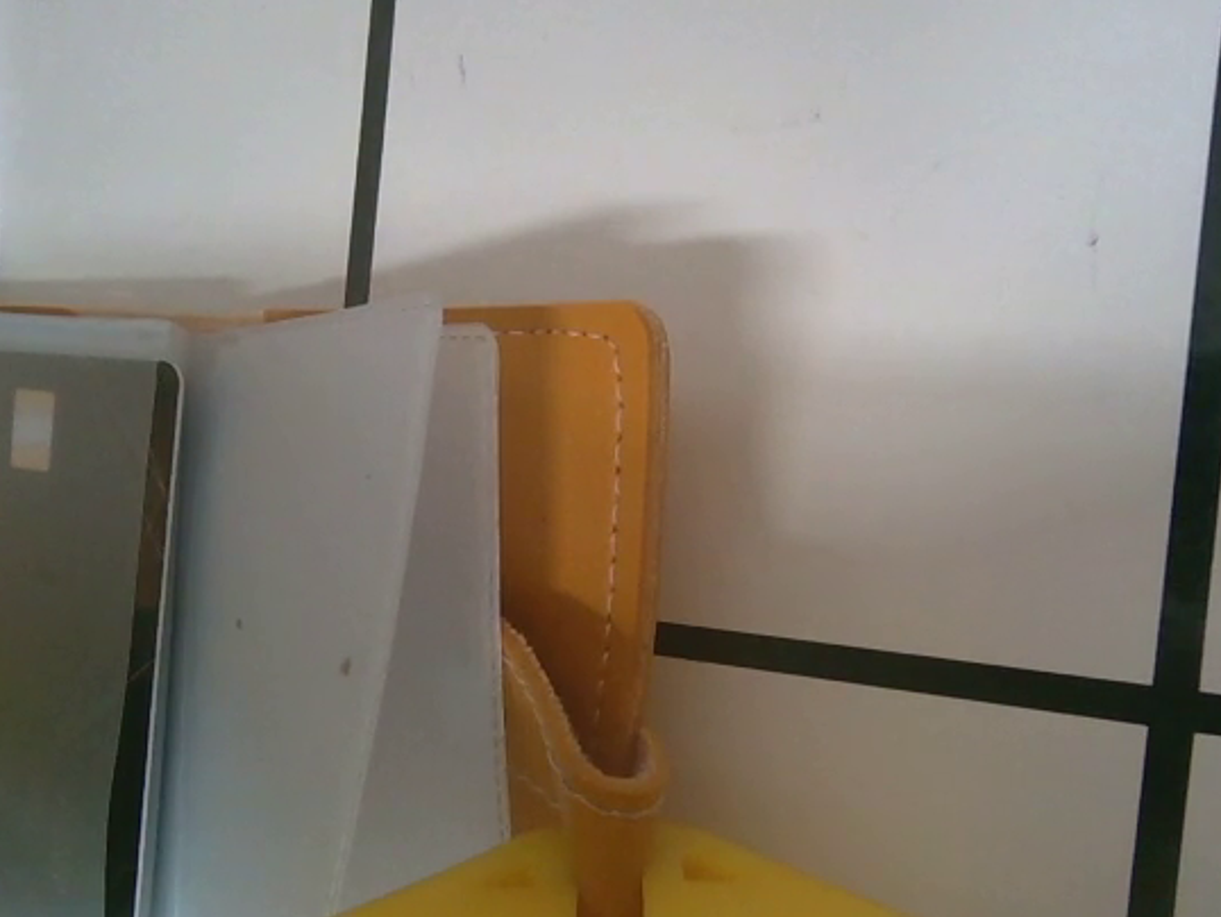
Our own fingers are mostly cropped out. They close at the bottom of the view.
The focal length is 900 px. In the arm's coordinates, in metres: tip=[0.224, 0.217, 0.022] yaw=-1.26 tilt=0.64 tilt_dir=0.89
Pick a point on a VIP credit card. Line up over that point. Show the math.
VIP credit card: at (44, 473)
Where the gripper would land: (653, 843)
Offset right in the picture ≈ -0.083 m
Offset up in the picture ≈ 0.048 m
Picture right, in the arm's axes = (cos(yaw), sin(yaw)) = (cos(-1.26), sin(-1.26)) = (0.306, -0.952)
Picture up, in the arm's axes = (-sin(yaw), cos(yaw)) = (0.952, 0.306)
Move = offset right · picture right + offset up · picture up = -0.083 · (0.306, -0.952) + 0.048 · (0.952, 0.306) = (0.020, 0.094) m
New position = tip + move = (0.224, 0.217) + (0.020, 0.094) = (0.244, 0.311) m
Distance to move = √(0.020² + 0.094²) = 0.096 m
Lined up before moving (within 0.02 m)? 0.096 ≥ 0.02, so no
